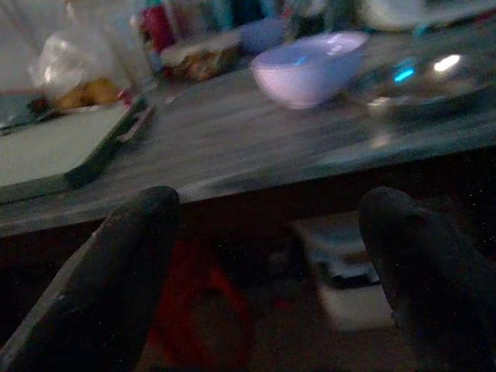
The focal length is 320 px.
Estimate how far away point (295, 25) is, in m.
0.741
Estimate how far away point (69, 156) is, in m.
0.395
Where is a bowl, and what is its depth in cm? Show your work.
Pixel: (291, 77)
Endpoints: (261, 88), (361, 54)
Apparent span = √((361 − 261)² + (88 − 54)²) = 106 px
Physical span ≈ 12.0 cm
Depth = focal length × physical span / apparent span = 320 × 12.0 / 106 = 36.2 cm
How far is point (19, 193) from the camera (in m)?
0.360
